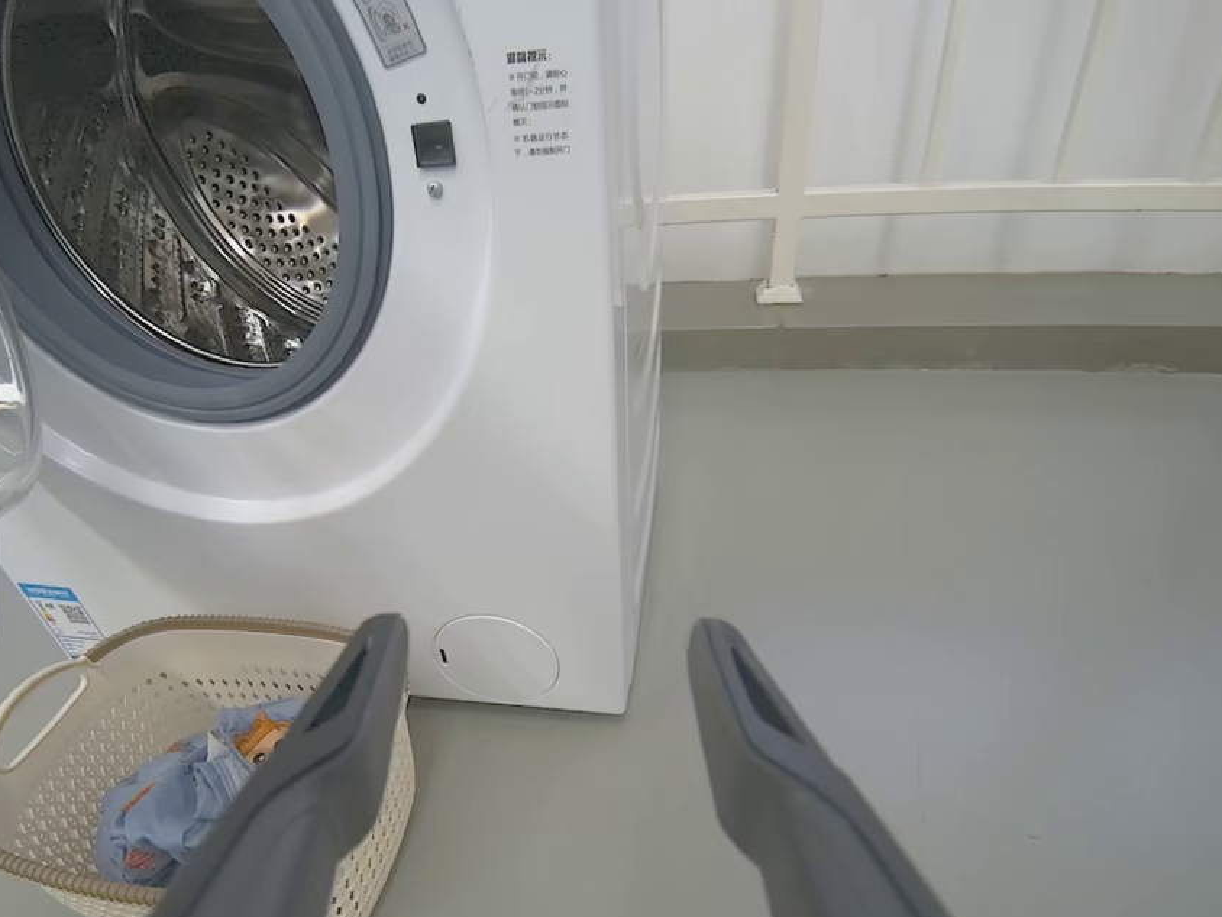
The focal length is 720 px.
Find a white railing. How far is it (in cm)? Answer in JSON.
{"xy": [979, 197], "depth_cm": 105.3}
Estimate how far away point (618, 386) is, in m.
0.42
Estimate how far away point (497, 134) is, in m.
0.35
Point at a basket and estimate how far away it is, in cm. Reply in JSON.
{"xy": [187, 664], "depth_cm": 60.5}
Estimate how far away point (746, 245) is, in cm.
119.4
